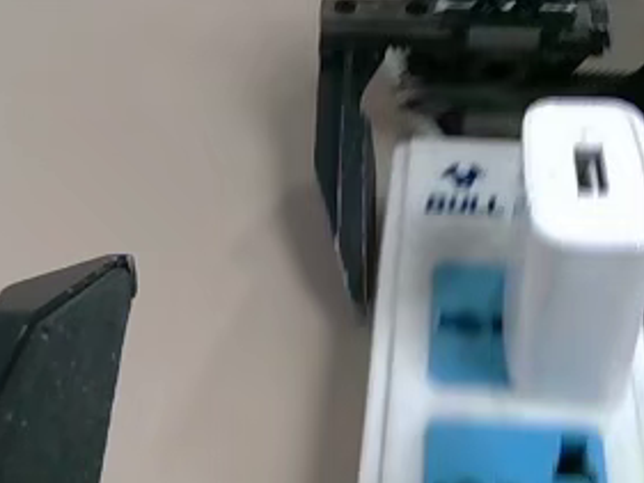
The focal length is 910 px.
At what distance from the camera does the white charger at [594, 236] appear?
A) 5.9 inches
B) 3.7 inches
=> A) 5.9 inches
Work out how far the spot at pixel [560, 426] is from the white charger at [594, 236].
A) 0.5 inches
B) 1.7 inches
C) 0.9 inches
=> B) 1.7 inches
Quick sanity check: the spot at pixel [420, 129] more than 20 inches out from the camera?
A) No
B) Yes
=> A) No
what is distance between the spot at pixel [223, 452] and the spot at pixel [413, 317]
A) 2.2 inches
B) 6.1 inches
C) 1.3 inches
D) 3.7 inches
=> A) 2.2 inches
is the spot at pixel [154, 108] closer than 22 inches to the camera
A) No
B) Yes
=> B) Yes
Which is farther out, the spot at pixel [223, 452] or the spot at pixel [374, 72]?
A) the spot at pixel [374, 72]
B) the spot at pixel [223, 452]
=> A) the spot at pixel [374, 72]
